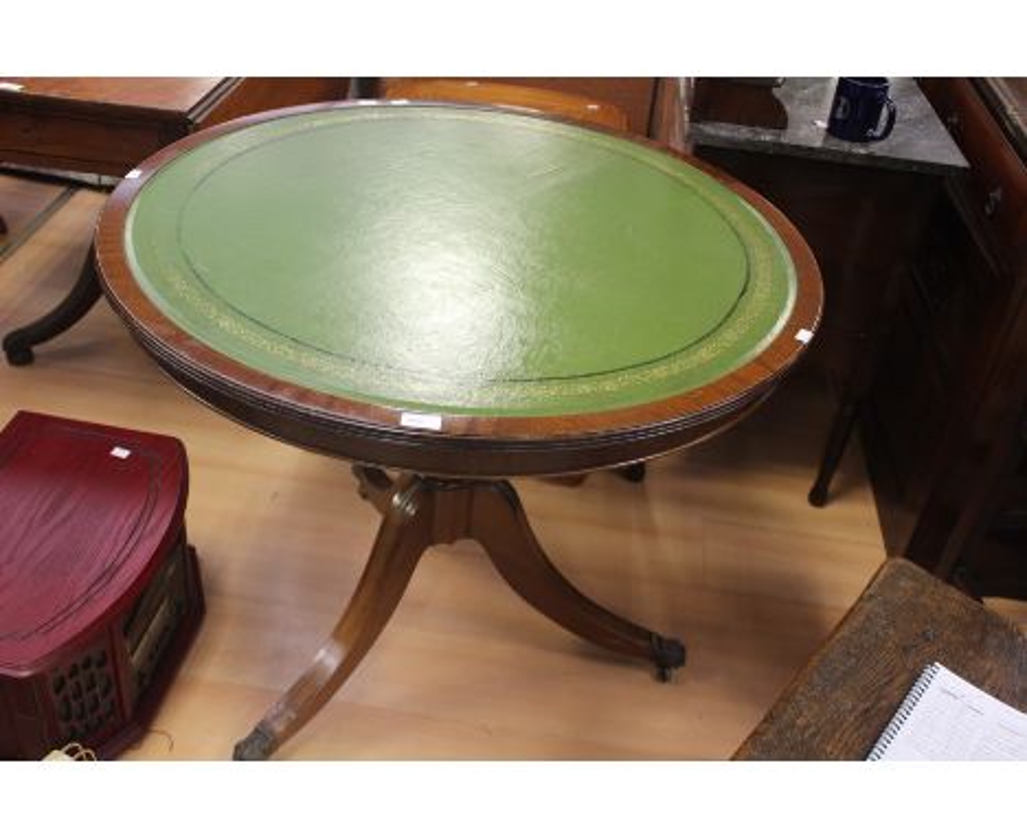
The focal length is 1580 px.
The blue ceramic mug at (861,110) from pixel (712,496), distance? Use metres. Roughly is fine. Tell me briefly. -> My estimate is 0.7 m.
Measure the straight-line distance from pixel (389,648) to pixel (341,321). Use metres. Roughly is fine. Tell me briefly. -> Looks like 0.7 m.
how far away is the blue ceramic mug from the camera in this shot
Use metres. Roughly is fine. Tell me briefly. -> Maybe 2.2 m.
Is pixel (712,496) nearer the camera than pixel (389,648), or is it the reverse? Tell me briefly. -> The closer one is pixel (389,648).
